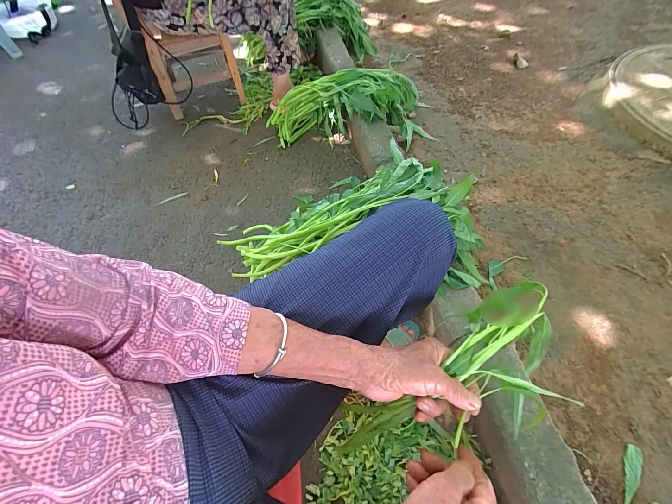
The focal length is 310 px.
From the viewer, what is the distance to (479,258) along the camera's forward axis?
801 millimetres

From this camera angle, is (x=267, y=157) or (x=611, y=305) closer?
(x=611, y=305)

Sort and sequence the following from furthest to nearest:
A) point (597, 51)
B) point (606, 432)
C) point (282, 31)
point (597, 51), point (282, 31), point (606, 432)

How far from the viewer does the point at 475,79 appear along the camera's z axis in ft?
4.344

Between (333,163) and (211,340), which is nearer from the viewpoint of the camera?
(211,340)

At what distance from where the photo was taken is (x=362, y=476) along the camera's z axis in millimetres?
582

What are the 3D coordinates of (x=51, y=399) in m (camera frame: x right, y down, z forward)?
(-0.168, 0.087, 0.181)

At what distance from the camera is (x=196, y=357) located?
0.274 meters

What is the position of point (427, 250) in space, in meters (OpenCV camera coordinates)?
(0.100, -0.002, 0.339)

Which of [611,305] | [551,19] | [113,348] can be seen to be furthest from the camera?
[551,19]

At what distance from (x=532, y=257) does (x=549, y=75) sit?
1.019 metres

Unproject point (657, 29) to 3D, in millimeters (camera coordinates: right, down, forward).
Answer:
(1638, -1132, 1566)

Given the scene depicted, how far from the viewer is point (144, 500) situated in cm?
19.0

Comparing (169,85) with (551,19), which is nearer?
(169,85)

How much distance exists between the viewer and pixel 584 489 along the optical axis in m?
0.466

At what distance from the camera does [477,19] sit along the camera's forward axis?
1.664 metres

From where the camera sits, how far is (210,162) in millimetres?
1084

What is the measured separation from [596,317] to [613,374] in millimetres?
123

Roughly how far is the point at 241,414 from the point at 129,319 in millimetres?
140

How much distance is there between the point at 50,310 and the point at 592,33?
89.48 inches

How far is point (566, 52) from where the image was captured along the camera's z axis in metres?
1.425

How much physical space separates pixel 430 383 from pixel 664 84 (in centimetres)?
154.1

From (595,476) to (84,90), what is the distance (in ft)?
6.804
